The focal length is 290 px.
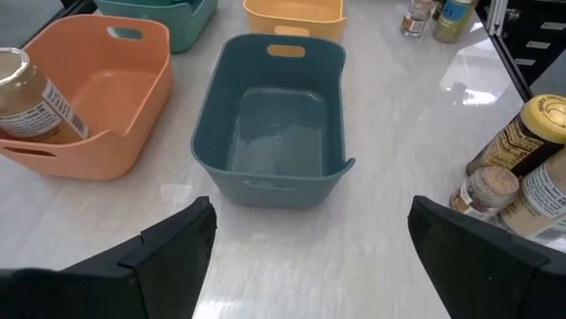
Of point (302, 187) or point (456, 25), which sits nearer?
point (302, 187)

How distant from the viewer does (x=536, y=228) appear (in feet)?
0.849

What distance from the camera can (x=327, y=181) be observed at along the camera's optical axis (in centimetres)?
23.3

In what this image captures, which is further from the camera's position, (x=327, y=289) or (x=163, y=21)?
(x=163, y=21)

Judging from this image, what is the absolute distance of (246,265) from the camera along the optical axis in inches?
10.54

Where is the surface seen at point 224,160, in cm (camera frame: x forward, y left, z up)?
(32.3, 6.9, 0.2)

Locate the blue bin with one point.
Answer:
(271, 124)

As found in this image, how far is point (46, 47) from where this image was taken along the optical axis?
1.095 ft

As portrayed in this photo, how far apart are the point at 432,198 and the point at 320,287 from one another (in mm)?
161

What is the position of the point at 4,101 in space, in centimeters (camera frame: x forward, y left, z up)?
(23.7, 23.4, 5.1)

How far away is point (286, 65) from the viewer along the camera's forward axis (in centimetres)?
37.0

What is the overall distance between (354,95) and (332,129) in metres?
0.107

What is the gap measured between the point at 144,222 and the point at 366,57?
0.400m

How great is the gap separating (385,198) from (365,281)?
0.095 m

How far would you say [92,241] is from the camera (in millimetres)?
274

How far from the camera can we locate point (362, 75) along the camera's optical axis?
0.437 metres

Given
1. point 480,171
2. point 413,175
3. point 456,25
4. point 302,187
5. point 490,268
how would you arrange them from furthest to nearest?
point 456,25, point 413,175, point 480,171, point 302,187, point 490,268

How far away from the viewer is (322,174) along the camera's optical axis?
1.065ft
